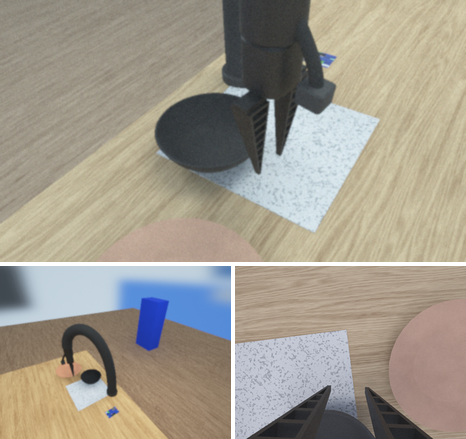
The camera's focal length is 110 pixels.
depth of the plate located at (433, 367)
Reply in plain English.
Its depth is about 21.7 cm.
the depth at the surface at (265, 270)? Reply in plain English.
It's about 21.0 cm away.
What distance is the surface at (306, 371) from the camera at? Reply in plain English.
Maybe 22.5 cm.
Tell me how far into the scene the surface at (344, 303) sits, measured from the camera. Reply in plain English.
21.3 cm.
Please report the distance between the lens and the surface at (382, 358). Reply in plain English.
Estimated at 22.1 cm.
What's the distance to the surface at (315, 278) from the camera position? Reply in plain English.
About 21.0 cm from the camera.
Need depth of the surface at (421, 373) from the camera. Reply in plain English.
Maybe 21.8 cm.
